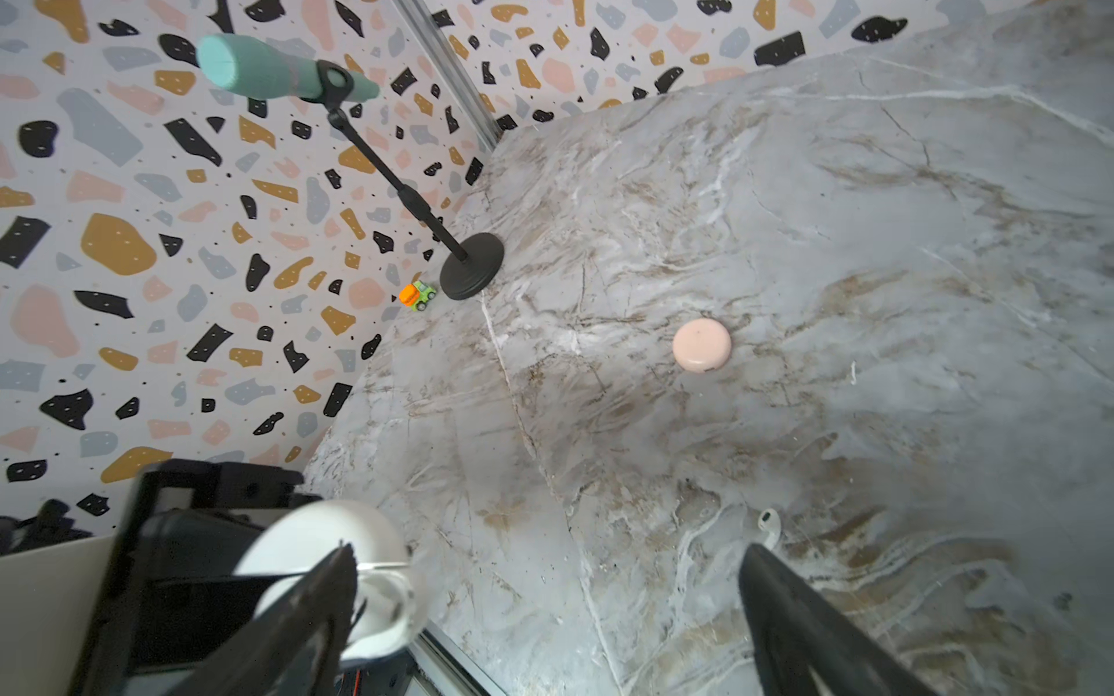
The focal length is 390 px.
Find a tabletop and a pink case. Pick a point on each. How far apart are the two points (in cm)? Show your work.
Tabletop: at (845, 242), depth ≈ 34.9 cm
Pink case: at (700, 343), depth ≈ 34.9 cm
Offset across the image ≈ 15.6 cm
Depth offset = 34.9 - 34.9 = 0.0 cm
Total distance = √(offset across the image² + depth offset²) = √(15.6² + 0.0²) = 15.6 cm
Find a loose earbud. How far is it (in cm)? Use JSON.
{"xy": [770, 523], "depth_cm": 27.0}
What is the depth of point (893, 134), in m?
0.38
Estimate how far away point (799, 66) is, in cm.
48.2
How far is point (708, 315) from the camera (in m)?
0.38
